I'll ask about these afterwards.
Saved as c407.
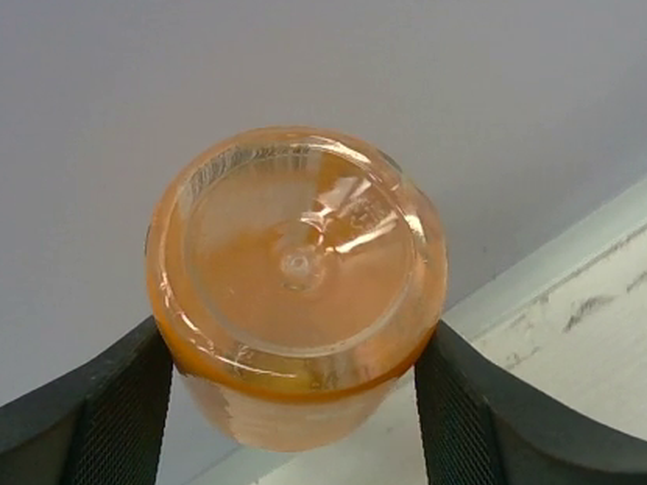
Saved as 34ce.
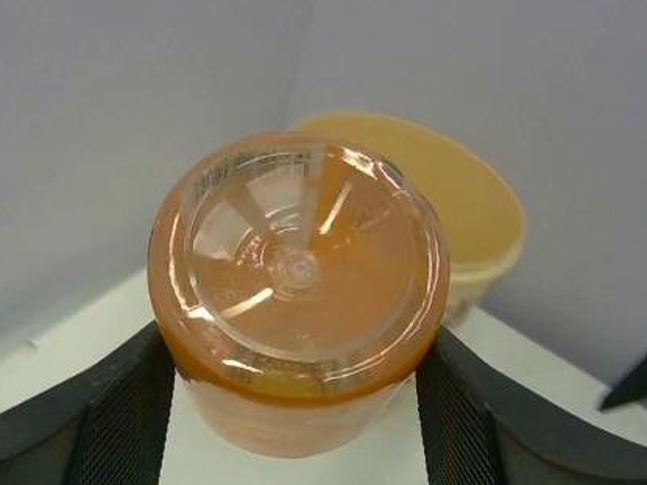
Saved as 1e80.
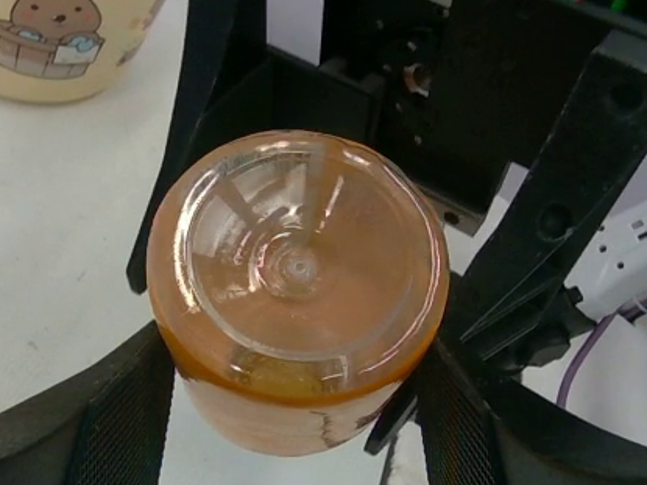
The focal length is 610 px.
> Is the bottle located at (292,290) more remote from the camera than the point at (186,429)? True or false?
False.
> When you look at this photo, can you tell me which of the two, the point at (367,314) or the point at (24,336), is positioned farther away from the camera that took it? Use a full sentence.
Comparing the point at (367,314) with the point at (24,336), the object at greater depth is the point at (24,336).
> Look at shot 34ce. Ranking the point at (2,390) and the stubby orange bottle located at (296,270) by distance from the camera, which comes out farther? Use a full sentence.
Of the point at (2,390) and the stubby orange bottle located at (296,270), the one farther from the camera is the point at (2,390).
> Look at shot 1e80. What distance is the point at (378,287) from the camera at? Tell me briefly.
The point at (378,287) is at a depth of 11.9 centimetres.
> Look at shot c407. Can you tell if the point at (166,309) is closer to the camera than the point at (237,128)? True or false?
True.
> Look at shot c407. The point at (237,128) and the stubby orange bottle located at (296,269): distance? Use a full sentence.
The direct distance between the point at (237,128) and the stubby orange bottle located at (296,269) works out to 8.5 centimetres.
